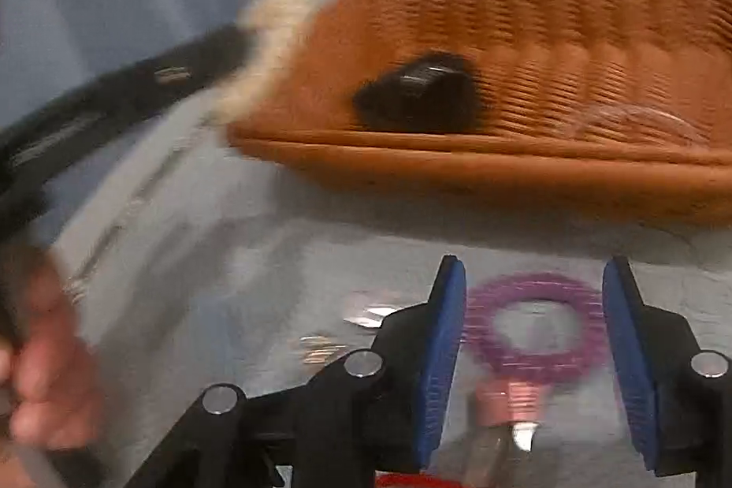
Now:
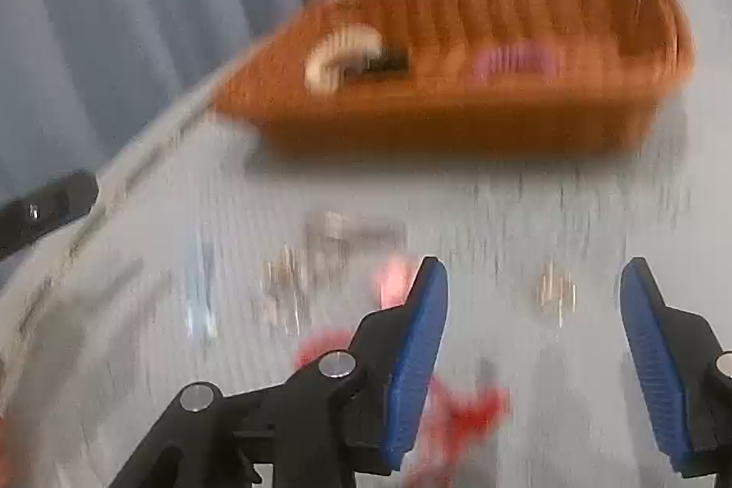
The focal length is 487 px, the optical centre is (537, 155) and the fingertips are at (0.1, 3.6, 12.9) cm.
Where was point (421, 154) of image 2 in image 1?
[493, 208]
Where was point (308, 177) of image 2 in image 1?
[348, 222]
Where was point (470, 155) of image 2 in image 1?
[553, 220]
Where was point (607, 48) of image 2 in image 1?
[719, 64]
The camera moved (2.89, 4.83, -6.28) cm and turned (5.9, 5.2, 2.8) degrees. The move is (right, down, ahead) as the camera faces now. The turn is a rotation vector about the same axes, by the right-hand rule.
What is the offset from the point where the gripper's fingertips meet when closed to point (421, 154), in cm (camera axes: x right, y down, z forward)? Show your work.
Match in image 1: (493, 208)
Lens distortion: small
With the camera's turn undone = (493, 208) rotated by (-5.9, -5.2, -2.8) degrees = (451, 264)
Parallax in y = 264 − 154 = 110 px
Pixels from centre = 264 − 155 = 109 px
Depth = (focal length × move down − pixels from centre × move ahead) / parallax = (487 × 4.83 − 109 × (-6.28)) / 110 = (2352.21 − (-684.52)) / 110 = 3036.73 / 110 = 27.6 cm
Right of the camera = (x − centre x) × depth / focal length = (421 − 537) × 27.6 / 487 = -6.6 cm
Down from the camera = (y − centre y) × depth / focal length = (154 − 155) × 27.6 / 487 = -0.1 cm
Offset = (right, down, depth) − fingertips = (-6.6, -0.1, 27.6) − (0.1, 3.6, 12.9) = (-6.7, -3.7, 14.7) cm
Would the fingertips close on that exact spot? no
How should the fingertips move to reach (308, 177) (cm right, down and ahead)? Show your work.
Match in image 1: (348, 222)
Lens distortion: large, but it has little effect on this depth
With the camera's turn undone = (348, 222) rotated by (-5.9, -5.2, -2.8) degrees = (295, 289)
Parallax in y = 289 − 177 = 112 px
Pixels from centre = 289 − 155 = 134 px
Depth = (focal length × move down − pixels from centre × move ahead) / parallax = (487 × 4.83 − 134 × (-6.28)) / 112 = (2352.21 − (-841.52)) / 112 = 3193.73 / 112 = 28.5 cm
Right of the camera ≈ -14.6 cm
Down from the camera ≈ 1.4 cm
Offset = (right, down, depth) − fingertips = (-14.6, 1.4, 28.5) − (0.1, 3.6, 12.9) = (-14.7, -2.2, 15.6) cm
Would the fingertips close on that exact spot? no
